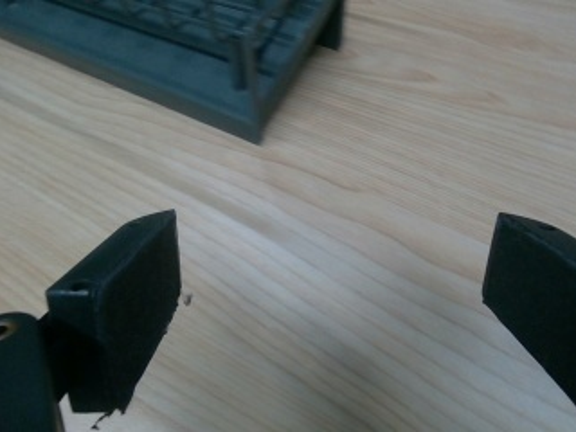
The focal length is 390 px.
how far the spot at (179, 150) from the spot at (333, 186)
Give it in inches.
About 3.2 inches.
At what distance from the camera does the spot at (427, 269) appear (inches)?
About 6.1 inches.
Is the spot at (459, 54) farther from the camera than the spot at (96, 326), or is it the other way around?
The spot at (459, 54).
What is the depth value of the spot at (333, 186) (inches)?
About 7.1 inches.
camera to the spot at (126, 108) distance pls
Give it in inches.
About 8.6 inches.
